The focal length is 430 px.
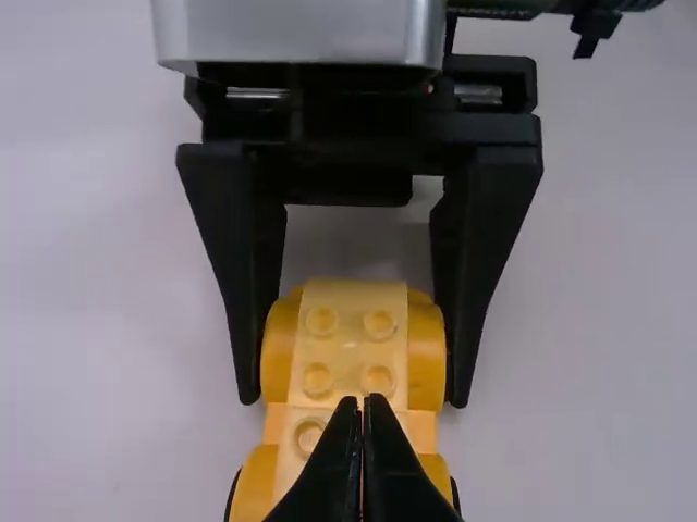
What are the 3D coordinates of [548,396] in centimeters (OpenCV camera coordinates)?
(6.7, 4.6, 14.8)

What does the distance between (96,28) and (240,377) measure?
309mm

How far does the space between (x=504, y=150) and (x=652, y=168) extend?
0.456 ft

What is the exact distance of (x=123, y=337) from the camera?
170 mm

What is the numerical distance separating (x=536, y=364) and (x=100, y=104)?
0.276 m

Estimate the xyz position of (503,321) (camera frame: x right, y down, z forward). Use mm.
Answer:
(56, 22, 164)

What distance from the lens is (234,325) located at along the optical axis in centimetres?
12.5

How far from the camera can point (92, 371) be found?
16.3 cm

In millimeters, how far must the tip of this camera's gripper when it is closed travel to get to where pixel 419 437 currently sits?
31

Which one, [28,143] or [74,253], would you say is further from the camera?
[28,143]

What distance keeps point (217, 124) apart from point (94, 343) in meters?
0.111

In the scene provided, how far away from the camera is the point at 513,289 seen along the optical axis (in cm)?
17.1

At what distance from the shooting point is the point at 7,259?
195 millimetres

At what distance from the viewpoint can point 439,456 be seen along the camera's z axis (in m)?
0.116

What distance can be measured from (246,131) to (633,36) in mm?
268

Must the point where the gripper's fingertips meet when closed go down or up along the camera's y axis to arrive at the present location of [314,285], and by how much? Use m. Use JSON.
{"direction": "up", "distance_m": 0.028}

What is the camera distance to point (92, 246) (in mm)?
196

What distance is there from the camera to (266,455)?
0.373ft

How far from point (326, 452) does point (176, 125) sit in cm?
22.6

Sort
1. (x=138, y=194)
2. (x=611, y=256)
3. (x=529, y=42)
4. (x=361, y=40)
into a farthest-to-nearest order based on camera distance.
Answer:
(x=529, y=42)
(x=138, y=194)
(x=611, y=256)
(x=361, y=40)

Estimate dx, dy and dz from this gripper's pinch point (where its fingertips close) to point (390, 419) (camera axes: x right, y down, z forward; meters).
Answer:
(0.006, -0.006, -0.016)

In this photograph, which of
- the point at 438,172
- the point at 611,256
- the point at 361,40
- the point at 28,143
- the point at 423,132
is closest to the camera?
the point at 361,40

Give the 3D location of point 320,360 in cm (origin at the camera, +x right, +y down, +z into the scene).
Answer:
(-1.0, 2.7, 11.9)

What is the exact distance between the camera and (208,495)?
0.137 metres

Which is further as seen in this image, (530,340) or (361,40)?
(530,340)

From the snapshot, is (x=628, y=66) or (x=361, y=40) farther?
(x=628, y=66)

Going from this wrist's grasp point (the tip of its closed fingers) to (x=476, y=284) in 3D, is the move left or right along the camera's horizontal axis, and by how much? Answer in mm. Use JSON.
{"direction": "right", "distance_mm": 33}
